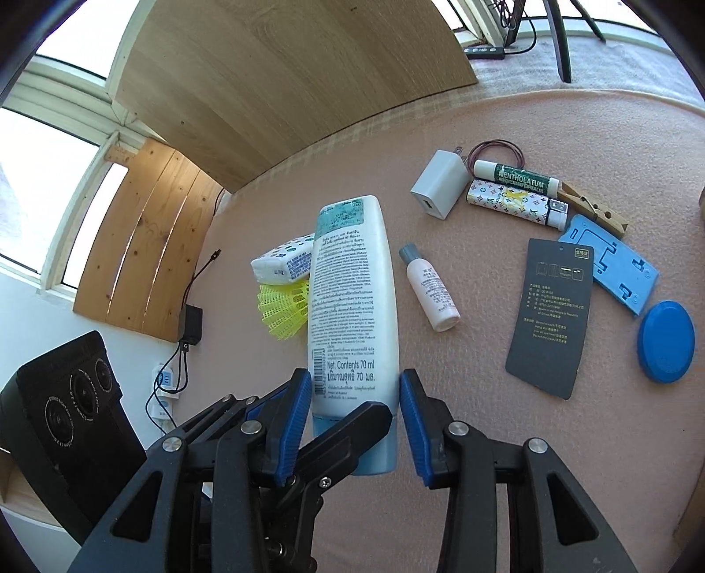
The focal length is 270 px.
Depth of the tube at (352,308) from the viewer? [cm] 12.1 cm
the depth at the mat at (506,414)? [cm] 14.3 cm
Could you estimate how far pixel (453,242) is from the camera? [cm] 20.0 cm
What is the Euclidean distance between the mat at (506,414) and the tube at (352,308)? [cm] 12.1 cm
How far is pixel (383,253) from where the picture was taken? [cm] 12.7 cm
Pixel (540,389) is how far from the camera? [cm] 13.4 cm
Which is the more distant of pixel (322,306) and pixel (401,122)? pixel (401,122)
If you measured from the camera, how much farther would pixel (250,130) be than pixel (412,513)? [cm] 22.2 cm
